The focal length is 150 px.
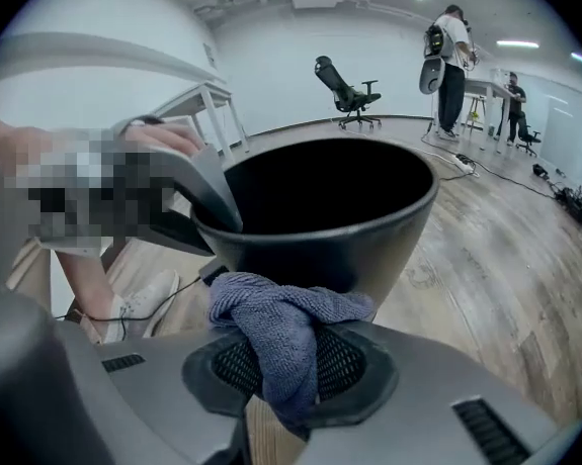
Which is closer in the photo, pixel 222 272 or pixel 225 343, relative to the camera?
pixel 225 343

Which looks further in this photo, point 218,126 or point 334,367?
point 218,126

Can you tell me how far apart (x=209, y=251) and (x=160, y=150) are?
0.105 metres

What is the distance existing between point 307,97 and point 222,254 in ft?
12.927

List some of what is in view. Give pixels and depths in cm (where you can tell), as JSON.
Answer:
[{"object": "black round plastic trash bin", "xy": [364, 247]}, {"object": "blue-grey terry cloth", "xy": [282, 324], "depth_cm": 6.8}]

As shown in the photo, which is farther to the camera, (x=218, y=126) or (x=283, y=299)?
(x=218, y=126)

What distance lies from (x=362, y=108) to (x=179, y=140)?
2673 mm

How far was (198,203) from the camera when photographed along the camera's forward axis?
11.4cm

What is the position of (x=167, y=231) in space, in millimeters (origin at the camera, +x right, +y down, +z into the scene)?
(-124, -1, 129)

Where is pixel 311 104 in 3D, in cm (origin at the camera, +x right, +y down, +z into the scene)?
(43.8, -280.6, 279.2)

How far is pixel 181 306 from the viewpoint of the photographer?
1.052ft

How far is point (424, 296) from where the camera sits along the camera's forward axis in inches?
8.89

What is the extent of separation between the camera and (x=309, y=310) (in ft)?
0.260

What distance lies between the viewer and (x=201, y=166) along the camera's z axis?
9.9 cm

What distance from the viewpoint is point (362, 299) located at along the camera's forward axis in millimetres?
91

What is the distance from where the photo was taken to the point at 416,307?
217mm

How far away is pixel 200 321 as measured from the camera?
285mm
